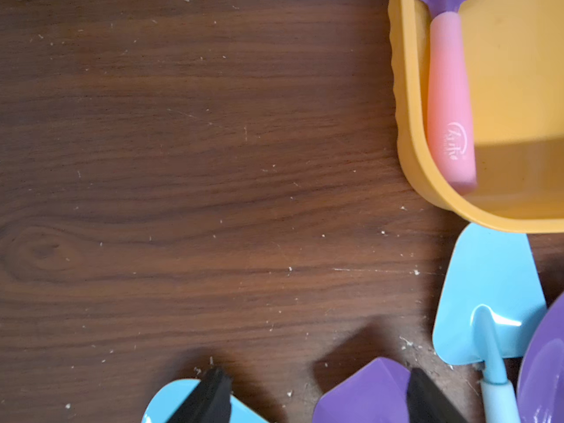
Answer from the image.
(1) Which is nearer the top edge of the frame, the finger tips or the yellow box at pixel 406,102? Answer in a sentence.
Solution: The yellow box at pixel 406,102 is closer to the top edge than the finger tips.
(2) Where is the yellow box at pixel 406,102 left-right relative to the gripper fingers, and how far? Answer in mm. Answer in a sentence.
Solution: To line the gripper up with the yellow box at pixel 406,102, it needs to move 43 millimetres right.
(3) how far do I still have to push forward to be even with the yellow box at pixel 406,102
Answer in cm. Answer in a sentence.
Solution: Looking down the gripper's axis, the fingertips are behind the yellow box at pixel 406,102 by 7.5 centimetres.
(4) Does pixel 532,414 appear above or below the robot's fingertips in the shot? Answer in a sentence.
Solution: In the shot, pixel 532,414 is below the robot's fingertips.
